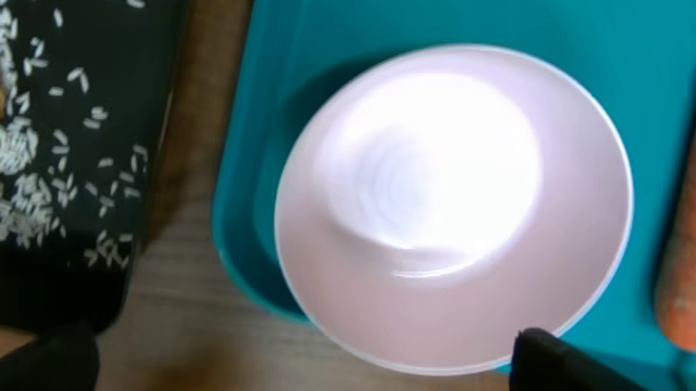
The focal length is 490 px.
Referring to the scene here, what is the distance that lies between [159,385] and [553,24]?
24.6 centimetres

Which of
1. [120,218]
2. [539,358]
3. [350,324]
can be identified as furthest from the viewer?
[120,218]

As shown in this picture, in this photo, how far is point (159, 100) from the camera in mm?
191

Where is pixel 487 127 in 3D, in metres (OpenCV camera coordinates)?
(0.052, -0.026, 0.188)

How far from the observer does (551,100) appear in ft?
0.552

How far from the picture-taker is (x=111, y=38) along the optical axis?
182 mm

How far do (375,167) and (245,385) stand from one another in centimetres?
13.4

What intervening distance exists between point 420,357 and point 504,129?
92mm

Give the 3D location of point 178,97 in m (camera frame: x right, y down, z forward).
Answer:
(-0.071, -0.041, 0.195)

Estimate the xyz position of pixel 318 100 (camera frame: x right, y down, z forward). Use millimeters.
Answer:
(-12, -39, 197)

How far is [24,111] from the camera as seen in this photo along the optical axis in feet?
0.614

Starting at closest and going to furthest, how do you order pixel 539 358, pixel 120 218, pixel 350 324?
pixel 539 358 → pixel 350 324 → pixel 120 218

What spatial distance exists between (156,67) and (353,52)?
79mm

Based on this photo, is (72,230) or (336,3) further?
(72,230)

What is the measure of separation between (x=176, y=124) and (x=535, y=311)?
16.0cm

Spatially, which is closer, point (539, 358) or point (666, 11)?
point (539, 358)

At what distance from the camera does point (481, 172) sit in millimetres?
194

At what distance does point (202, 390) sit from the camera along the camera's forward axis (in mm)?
246

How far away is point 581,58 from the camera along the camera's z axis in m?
0.197

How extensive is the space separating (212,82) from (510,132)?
11.9 cm

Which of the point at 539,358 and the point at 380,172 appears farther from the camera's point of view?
the point at 380,172

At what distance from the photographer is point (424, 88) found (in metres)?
0.181

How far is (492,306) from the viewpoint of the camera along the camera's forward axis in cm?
19.6
